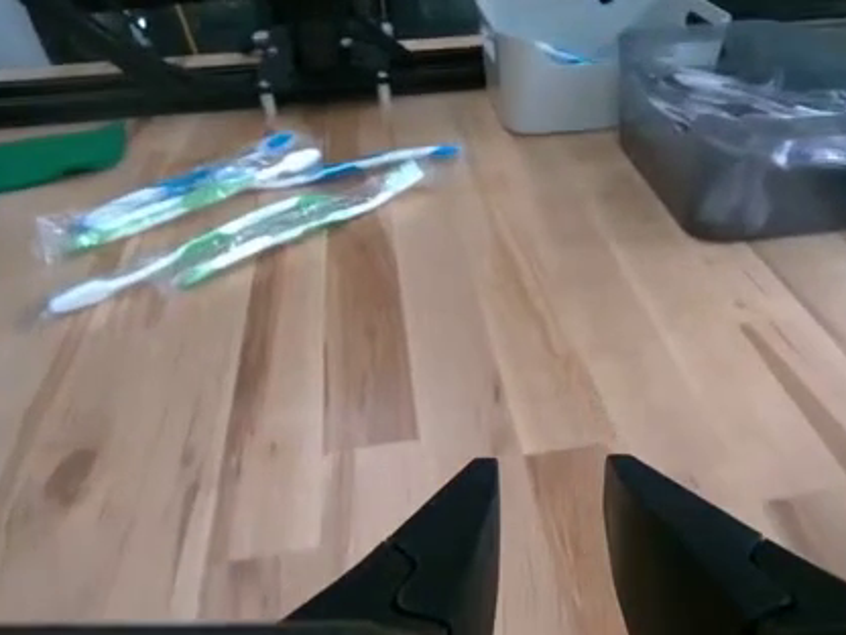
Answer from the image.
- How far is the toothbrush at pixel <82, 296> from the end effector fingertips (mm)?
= 375
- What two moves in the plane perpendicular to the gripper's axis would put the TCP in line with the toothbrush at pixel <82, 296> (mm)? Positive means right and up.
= -254, -39
